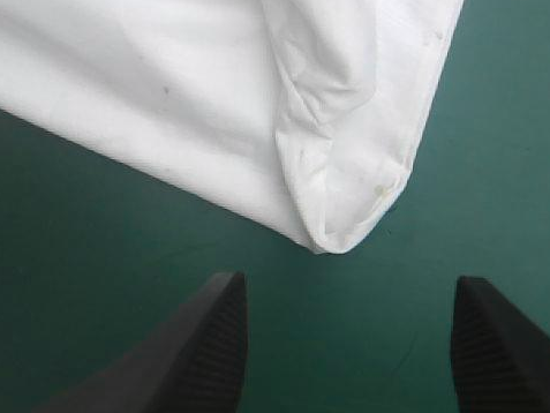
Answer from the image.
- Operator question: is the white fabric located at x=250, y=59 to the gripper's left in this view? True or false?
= True
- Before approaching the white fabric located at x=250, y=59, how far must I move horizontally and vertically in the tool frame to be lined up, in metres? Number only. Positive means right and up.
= [-0.043, 0.028]
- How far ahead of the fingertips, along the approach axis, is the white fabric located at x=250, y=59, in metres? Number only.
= 0.148
